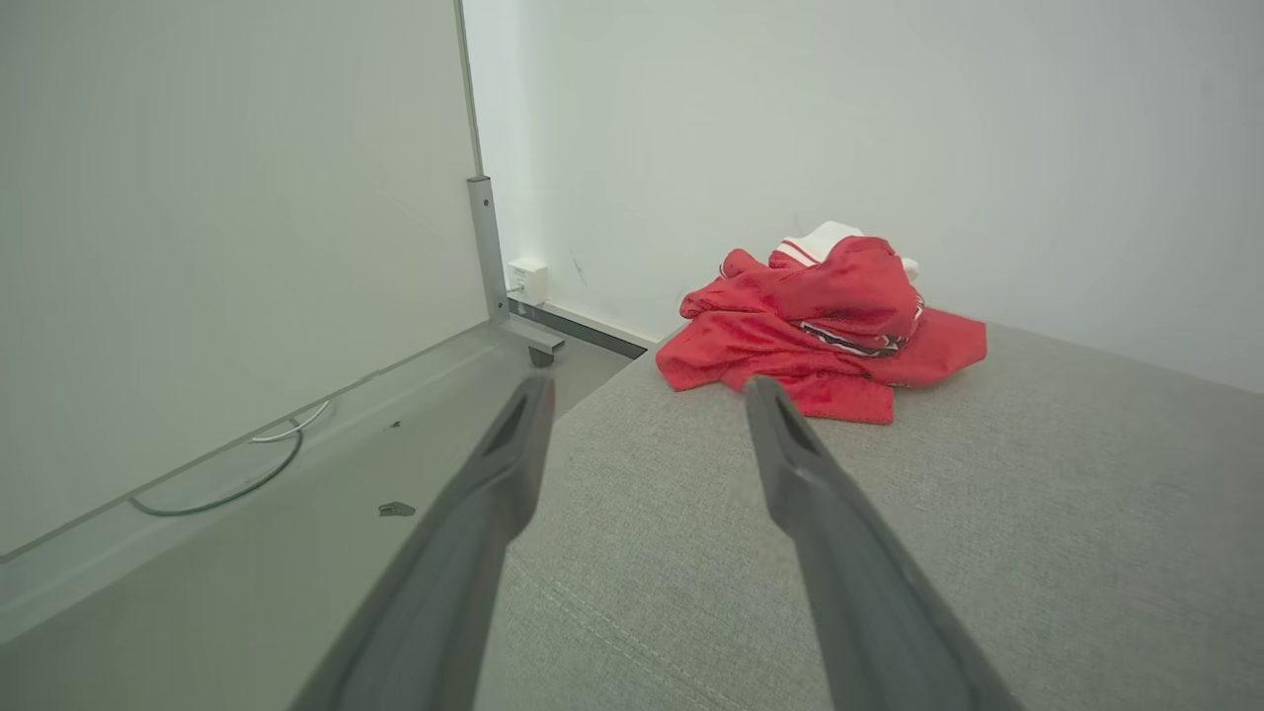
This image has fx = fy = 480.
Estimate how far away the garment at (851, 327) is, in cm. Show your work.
Real size: about 23.6 cm
Edge pixels: (682, 306), (986, 344)
Size in the image = sqrt((986 - 682)^2 + (344 - 306)^2) = 306 px
Depth = focal length * real size / size in the image = 480 * 23.6 / 306 = 37.0 cm
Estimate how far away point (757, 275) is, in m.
0.385
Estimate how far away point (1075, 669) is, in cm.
20.5
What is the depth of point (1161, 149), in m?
0.490
